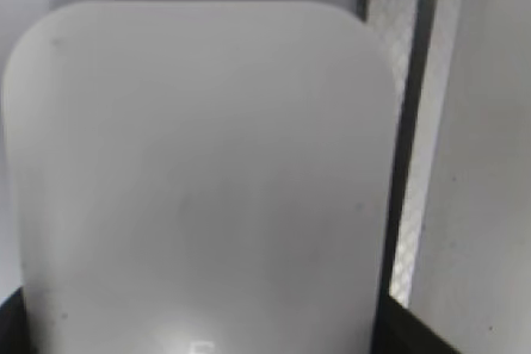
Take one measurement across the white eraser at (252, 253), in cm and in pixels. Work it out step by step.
True size: about 6.0 cm
Opposite edges: (22, 253), (381, 253)
Apparent size = 381 - 22 = 359 px
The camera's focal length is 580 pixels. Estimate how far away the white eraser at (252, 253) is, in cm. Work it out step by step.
Depth = focal length * true size / apparent size = 580 * 6.0 / 359 = 9.7 cm
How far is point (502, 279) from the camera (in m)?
0.153
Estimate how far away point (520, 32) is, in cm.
12.8
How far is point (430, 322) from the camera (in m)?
0.158
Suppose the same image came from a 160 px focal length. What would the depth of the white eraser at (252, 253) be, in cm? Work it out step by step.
Depth = focal length * true size / apparent size = 160 * 6.0 / 359 = 2.7 cm
